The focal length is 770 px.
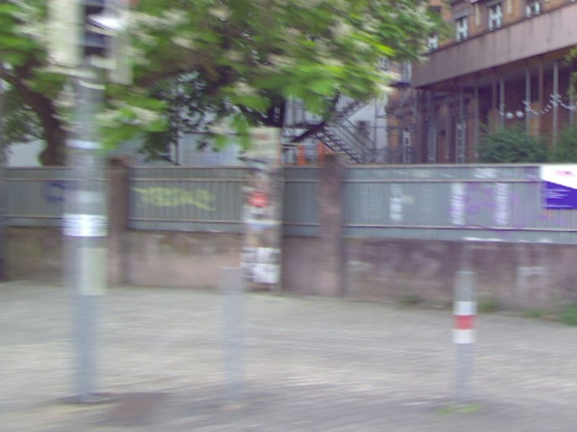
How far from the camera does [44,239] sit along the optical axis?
12956 millimetres

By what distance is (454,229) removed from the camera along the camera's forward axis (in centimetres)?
961

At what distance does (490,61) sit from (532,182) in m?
17.9

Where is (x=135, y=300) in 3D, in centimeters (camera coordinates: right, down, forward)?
(-191, 104, 1035)

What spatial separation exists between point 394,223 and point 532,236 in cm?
182

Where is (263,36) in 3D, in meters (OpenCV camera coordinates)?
(-0.30, -2.24, 10.19)

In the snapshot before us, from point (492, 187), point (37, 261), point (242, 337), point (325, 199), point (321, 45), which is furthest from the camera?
point (37, 261)

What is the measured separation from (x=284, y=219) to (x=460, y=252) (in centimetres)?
258

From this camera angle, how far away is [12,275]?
43.4ft

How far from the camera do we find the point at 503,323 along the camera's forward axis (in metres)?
8.40

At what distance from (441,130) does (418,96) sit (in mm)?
2856

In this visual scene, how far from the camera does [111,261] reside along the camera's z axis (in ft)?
40.0

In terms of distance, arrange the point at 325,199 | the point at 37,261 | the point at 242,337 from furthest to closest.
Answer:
1. the point at 37,261
2. the point at 325,199
3. the point at 242,337

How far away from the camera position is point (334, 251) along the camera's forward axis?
10286 mm

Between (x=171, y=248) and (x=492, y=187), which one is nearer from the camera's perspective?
(x=492, y=187)

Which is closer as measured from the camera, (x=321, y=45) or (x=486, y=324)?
(x=486, y=324)

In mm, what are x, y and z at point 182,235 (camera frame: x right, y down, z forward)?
(-1490, 269, 11643)

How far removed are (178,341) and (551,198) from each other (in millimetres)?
4562

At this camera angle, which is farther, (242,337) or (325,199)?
(325,199)

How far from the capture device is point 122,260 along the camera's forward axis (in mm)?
12137

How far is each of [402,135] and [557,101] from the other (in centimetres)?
1632

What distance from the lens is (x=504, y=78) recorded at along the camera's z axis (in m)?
26.4

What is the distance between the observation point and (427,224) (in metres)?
9.78
